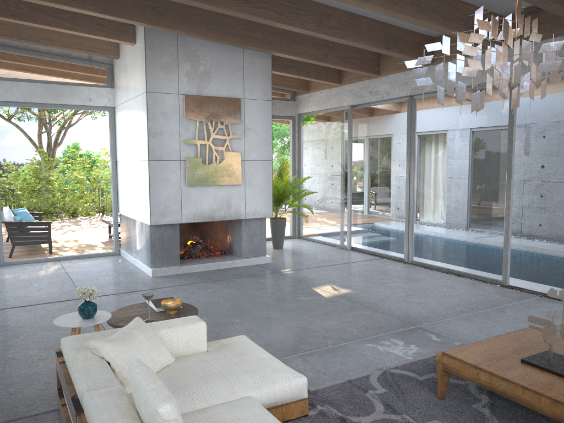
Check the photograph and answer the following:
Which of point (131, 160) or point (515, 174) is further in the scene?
point (515, 174)

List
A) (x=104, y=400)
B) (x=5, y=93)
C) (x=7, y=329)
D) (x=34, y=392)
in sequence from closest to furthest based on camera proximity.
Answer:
(x=104, y=400), (x=34, y=392), (x=7, y=329), (x=5, y=93)

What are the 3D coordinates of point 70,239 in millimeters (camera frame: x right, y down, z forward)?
(-3724, 489, 8590)

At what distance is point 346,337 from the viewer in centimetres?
467

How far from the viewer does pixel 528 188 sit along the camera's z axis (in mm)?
10641

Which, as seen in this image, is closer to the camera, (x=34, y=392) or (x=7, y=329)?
(x=34, y=392)

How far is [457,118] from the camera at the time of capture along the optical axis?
23.5 ft

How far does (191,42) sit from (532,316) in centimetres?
589

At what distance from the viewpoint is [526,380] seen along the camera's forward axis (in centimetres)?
295

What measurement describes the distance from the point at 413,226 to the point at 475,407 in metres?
4.91

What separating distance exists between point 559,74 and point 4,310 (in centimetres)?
583

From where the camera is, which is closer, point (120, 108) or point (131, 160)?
point (131, 160)

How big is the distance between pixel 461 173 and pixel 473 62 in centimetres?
517

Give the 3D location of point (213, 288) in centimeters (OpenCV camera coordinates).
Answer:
(-91, 103, 651)

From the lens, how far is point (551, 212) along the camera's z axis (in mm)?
10238

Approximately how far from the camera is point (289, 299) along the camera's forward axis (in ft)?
19.7

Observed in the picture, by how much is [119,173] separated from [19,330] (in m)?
4.22

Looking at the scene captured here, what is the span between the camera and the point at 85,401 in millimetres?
2384

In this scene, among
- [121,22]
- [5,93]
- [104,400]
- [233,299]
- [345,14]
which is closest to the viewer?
[104,400]

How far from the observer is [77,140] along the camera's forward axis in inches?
335

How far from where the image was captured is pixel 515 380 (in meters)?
2.94

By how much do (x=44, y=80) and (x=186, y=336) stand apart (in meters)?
6.46

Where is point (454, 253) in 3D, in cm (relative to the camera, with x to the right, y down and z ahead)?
(258, 62, 733)
